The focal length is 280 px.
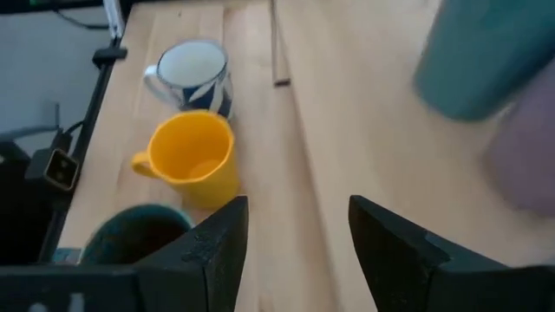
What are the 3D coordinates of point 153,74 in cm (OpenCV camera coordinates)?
(-15.4, -10.5, 35.2)

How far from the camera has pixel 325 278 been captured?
0.310m

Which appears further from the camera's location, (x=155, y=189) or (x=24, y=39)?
(x=24, y=39)

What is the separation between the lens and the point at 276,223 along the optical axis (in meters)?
0.345

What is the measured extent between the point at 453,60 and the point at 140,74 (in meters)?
0.477

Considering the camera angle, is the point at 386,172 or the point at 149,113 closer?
the point at 386,172

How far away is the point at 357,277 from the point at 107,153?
0.387 metres

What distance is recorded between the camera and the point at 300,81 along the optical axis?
26.8 cm

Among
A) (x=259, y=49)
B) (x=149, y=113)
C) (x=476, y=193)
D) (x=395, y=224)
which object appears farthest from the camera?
(x=259, y=49)

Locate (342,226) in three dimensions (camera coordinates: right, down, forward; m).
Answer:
(0.046, 0.047, 0.194)

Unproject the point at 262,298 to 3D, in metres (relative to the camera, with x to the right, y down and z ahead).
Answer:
(-0.014, 0.151, 0.302)

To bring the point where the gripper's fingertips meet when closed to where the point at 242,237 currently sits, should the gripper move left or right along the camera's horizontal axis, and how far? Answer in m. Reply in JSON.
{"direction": "left", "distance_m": 0.021}

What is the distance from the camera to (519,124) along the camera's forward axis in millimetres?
165

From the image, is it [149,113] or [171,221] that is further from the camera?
[149,113]

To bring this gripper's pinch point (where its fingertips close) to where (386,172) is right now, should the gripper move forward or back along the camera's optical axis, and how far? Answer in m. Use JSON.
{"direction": "forward", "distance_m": 0.105}

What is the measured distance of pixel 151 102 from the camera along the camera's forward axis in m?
0.460

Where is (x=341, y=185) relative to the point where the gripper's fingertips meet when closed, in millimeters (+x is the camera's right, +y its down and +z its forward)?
(39, 2, 101)

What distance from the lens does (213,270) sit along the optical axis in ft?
0.208

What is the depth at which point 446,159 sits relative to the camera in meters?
0.218

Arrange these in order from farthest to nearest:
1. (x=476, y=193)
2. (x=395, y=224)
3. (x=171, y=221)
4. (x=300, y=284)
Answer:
1. (x=300, y=284)
2. (x=171, y=221)
3. (x=476, y=193)
4. (x=395, y=224)

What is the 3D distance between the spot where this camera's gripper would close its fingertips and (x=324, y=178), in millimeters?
109

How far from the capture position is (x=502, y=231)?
188 mm

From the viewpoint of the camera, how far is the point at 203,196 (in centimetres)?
31.2

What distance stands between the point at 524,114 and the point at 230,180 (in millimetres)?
259

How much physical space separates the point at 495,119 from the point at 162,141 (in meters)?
0.321

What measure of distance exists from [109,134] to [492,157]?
0.470m

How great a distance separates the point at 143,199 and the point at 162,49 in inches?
12.16
